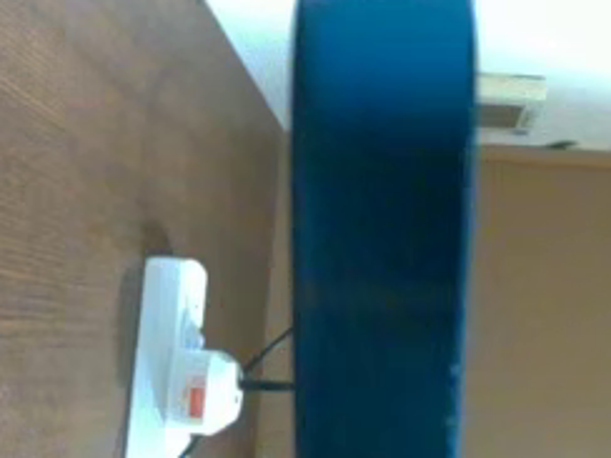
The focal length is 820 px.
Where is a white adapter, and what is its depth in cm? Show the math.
Location: (189, 376)
Endpoints: (129, 423), (217, 432)
Apparent size = √((217 - 129)² + (432 - 423)²) = 88 px
Real size ≈ 5.4 cm
Depth = focal length × real size / apparent size = 820 × 5.4 / 88 = 50.3 cm
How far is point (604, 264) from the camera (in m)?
0.898
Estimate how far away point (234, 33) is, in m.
0.628
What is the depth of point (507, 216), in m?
0.902
